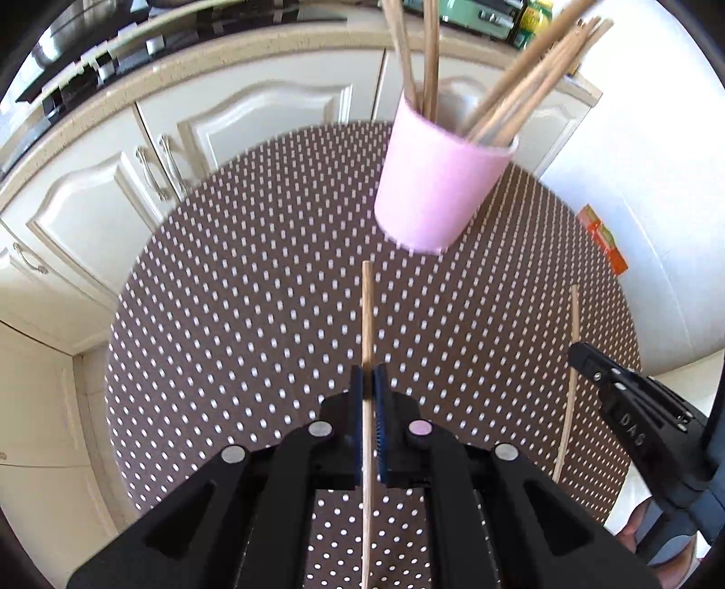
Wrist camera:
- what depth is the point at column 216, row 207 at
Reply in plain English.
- About 22.8 centimeters.
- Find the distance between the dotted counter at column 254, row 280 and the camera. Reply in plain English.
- 21.4 centimeters from the camera.
